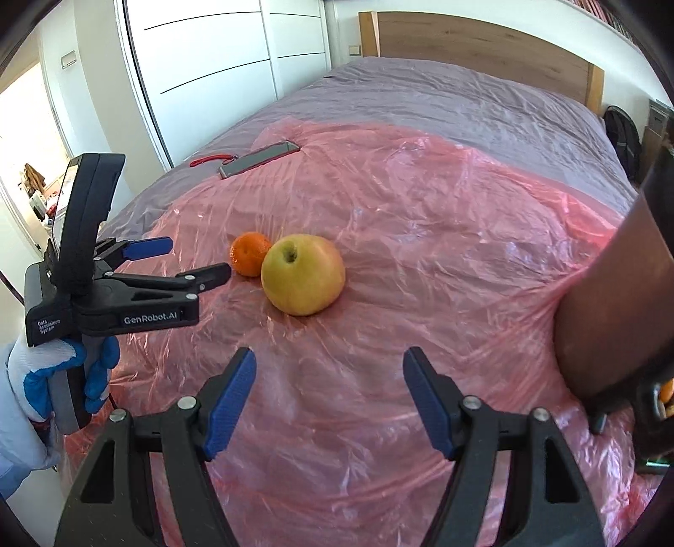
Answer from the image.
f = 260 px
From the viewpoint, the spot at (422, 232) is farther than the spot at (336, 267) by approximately 4.1 centimetres.
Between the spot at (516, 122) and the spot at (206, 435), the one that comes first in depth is the spot at (206, 435).
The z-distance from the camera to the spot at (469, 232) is 23.3 centimetres.
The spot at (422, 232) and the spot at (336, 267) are 10.3 centimetres apart.
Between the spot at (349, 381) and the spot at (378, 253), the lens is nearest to the spot at (349, 381).
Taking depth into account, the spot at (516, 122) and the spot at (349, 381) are 86.4 centimetres apart.
